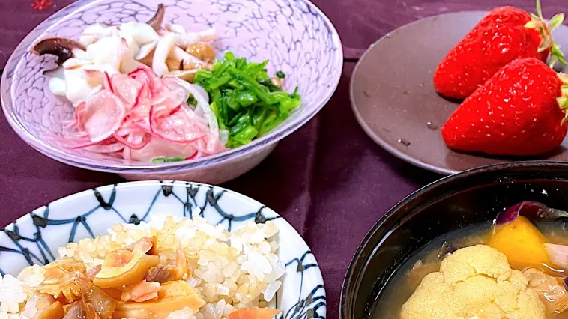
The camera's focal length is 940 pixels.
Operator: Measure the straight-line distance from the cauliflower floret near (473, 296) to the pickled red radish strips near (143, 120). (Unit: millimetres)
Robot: Roughly 162 mm in a straight line.
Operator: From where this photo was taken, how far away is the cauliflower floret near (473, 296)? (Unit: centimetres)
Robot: Maybe 29.3 cm.
